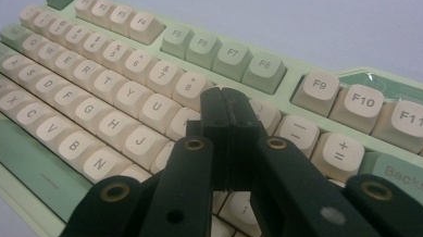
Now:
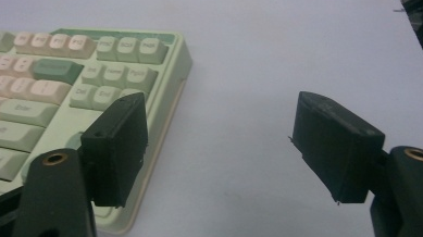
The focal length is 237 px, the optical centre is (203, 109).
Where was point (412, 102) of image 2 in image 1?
out of view
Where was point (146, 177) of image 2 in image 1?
out of view
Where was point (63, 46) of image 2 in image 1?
out of view
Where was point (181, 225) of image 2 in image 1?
out of view
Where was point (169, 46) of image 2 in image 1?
out of view
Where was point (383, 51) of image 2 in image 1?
out of view
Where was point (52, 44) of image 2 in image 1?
[403, 123]
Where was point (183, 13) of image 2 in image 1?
out of view
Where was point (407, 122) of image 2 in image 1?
out of view
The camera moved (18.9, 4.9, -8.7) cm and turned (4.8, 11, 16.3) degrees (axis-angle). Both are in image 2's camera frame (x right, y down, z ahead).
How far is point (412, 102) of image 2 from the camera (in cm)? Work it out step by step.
Same point in image 1: out of view, so can't triangulate
Estimated depth: about 17.4 cm
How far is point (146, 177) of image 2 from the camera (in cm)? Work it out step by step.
Same point in image 1: out of view, so can't triangulate
Estimated depth: about 15.8 cm
